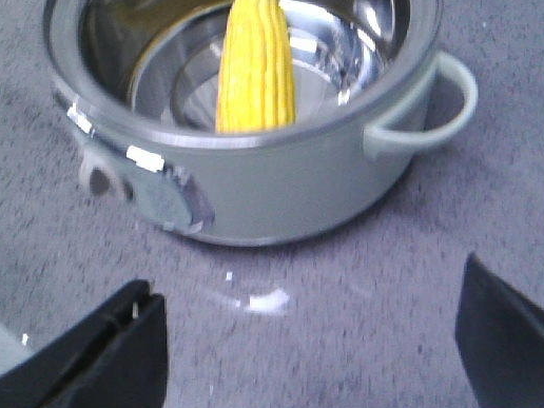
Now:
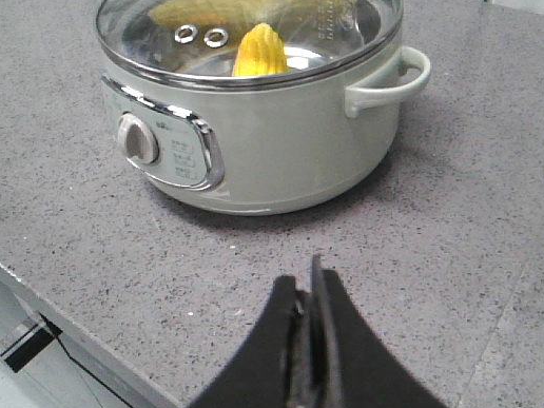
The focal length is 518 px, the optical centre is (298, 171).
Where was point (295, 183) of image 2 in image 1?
[300, 220]
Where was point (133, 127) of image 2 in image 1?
[97, 170]
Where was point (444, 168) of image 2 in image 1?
[476, 168]
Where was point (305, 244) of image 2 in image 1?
[311, 273]
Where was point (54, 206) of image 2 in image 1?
[23, 214]
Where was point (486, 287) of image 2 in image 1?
hidden
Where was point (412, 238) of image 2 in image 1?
[435, 268]
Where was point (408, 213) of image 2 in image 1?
[431, 233]
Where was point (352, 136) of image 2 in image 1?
[370, 168]
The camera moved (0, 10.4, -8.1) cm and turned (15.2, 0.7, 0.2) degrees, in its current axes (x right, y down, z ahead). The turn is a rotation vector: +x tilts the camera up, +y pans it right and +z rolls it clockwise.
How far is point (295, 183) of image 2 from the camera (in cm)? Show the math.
Same point in image 1: (300, 220)
Lens distortion: small
Without the rotation = (300, 220) rotated by (-15.2, -0.7, -0.2) degrees = (294, 366)
Shift in y = 366 - 183 = 183 px
Pixels from centre = 366 - 171 = 195 px
Depth = (focal length · move down - pixels from centre · move ahead) / shift = (518 · 10.4 - 195 · (-8.1)) / 183 = (5387.2 - (-1579.5)) / 183 = 6966.7 / 183 = 38.1 cm
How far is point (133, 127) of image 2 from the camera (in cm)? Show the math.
Same point in image 1: (97, 170)
Lens distortion: small
Without the rotation = (97, 170) rotated by (-15.2, -0.7, -0.2) degrees = (83, 312)
Shift in y = 312 - 127 = 185 px
Pixels from centre = 312 - 171 = 141 px
Depth = (focal length · move down - pixels from centre · move ahead) / shift = (518 · 10.4 - 141 · (-8.1)) / 185 = (5387.2 - (-1142.1)) / 185 = 6529.3 / 185 = 35.3 cm
